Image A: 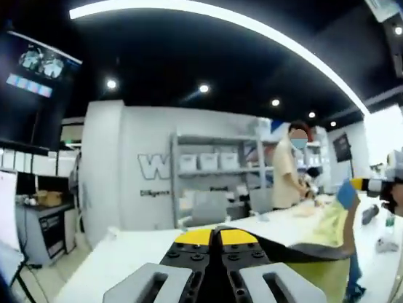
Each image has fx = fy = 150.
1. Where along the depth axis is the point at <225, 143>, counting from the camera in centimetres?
300 cm
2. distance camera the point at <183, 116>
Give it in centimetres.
309 cm
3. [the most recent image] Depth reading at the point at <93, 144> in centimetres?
216 cm
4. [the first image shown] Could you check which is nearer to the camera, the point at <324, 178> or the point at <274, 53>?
the point at <274, 53>
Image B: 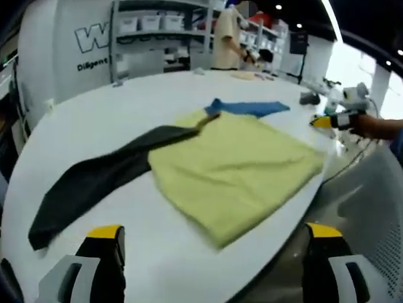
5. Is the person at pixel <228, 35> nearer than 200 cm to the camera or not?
yes
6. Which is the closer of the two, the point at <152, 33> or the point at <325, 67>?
the point at <152, 33>
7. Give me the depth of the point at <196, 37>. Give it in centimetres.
251 cm
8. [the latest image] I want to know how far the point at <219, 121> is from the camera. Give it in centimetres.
43 cm
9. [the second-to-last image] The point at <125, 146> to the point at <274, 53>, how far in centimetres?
311 cm
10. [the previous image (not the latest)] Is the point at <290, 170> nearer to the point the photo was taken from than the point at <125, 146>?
yes
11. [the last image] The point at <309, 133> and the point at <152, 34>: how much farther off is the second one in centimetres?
144 cm
